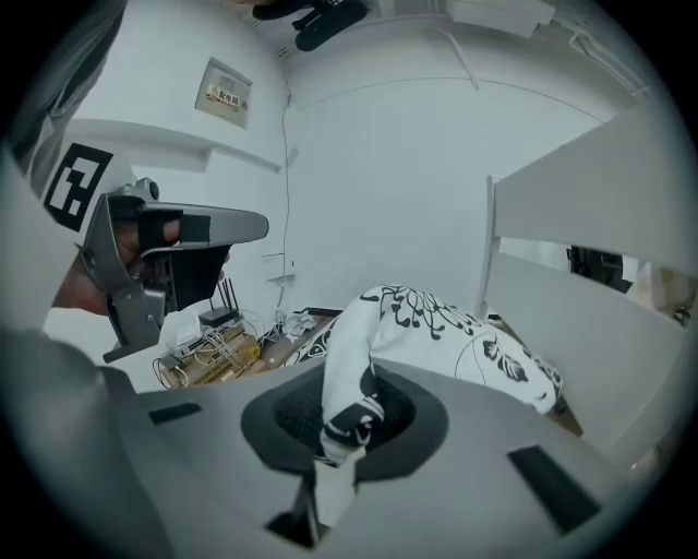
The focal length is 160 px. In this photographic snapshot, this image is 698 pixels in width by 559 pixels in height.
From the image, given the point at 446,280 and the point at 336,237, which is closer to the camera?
the point at 446,280

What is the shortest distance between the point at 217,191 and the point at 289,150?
817 millimetres

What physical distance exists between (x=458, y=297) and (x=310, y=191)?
150.0cm

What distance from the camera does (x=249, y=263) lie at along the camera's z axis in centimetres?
109.5

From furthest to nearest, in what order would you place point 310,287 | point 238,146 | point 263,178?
point 310,287 → point 263,178 → point 238,146

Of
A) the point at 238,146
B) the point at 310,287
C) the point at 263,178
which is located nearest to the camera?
the point at 238,146

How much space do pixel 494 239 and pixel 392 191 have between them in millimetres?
1067

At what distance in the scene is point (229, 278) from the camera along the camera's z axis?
0.868 meters

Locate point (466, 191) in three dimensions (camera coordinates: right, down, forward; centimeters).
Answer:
(85.1, -61.5, 94.1)

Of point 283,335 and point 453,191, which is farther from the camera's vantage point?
point 283,335

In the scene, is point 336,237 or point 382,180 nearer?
point 382,180

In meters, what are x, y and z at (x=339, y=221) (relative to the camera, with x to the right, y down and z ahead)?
(-0.045, -0.474, 1.320)

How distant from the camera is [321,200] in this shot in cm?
132.5

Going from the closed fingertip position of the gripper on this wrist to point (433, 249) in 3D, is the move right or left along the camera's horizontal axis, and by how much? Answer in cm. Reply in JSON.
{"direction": "right", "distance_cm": 65.4}

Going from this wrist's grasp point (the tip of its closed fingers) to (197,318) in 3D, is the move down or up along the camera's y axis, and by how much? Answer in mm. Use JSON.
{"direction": "down", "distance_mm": 160}

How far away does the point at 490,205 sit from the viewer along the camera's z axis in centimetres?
23.1

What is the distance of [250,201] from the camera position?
41.78 inches

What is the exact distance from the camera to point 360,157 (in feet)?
3.700

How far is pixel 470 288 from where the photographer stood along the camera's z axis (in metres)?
1.094

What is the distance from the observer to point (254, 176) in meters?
1.063

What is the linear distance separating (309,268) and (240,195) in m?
0.828

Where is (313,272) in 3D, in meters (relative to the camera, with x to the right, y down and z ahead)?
(-0.294, -0.061, 1.529)

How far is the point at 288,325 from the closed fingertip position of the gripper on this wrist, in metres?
1.421

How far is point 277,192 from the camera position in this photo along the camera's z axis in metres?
1.296

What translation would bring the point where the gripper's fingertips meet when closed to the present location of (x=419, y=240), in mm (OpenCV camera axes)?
(551, -334, 1042)

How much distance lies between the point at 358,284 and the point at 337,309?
32.9cm

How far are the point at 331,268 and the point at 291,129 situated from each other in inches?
53.82
